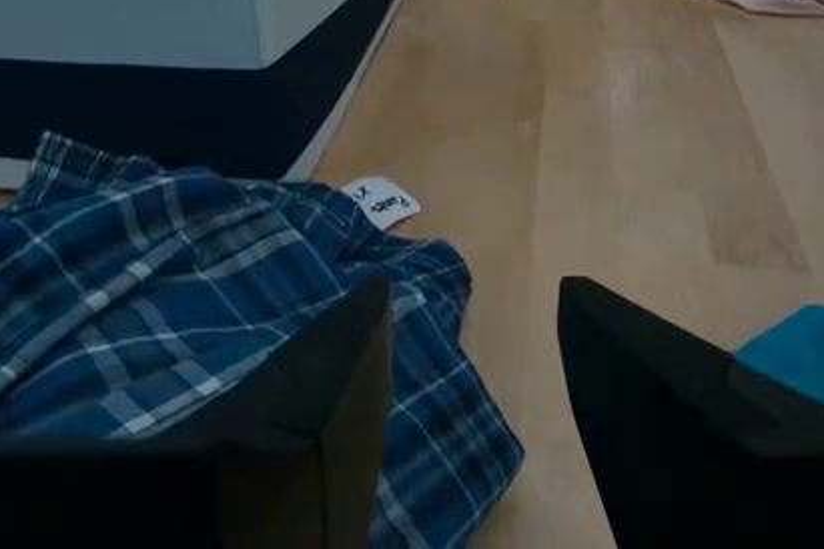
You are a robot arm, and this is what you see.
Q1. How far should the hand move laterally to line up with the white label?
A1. From here, 1.2in to the left.

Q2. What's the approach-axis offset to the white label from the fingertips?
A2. About 8.7in, forward only.

